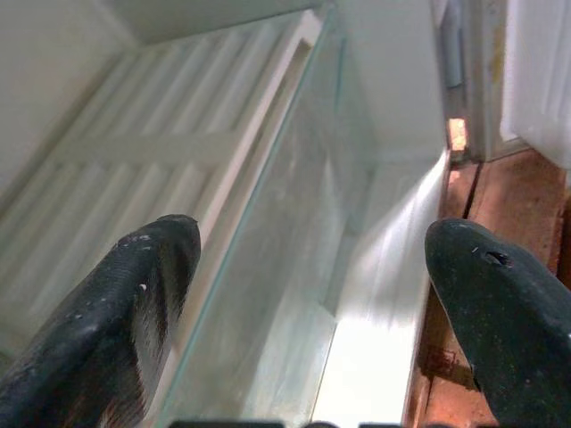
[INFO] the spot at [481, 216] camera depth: 44.0 centimeters
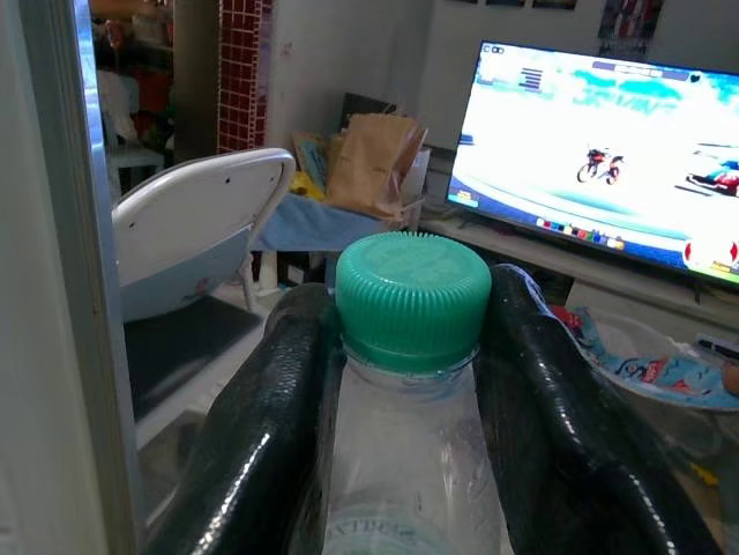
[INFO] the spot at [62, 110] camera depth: 34.5 centimeters
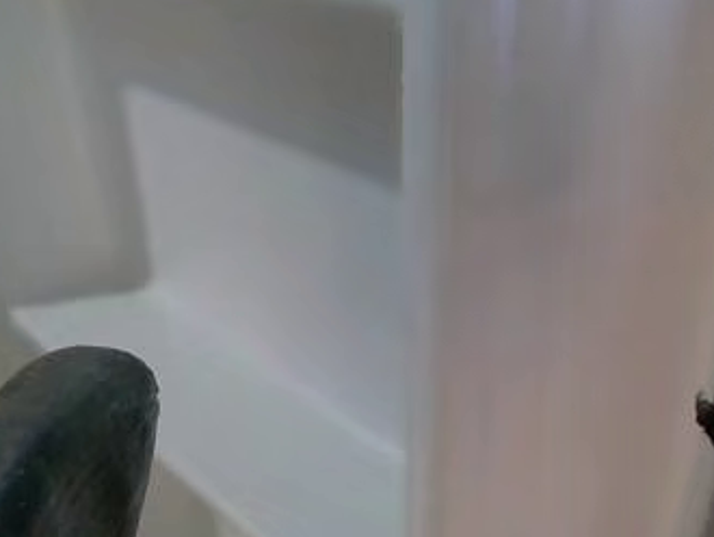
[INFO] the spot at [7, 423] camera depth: 7.6 centimeters
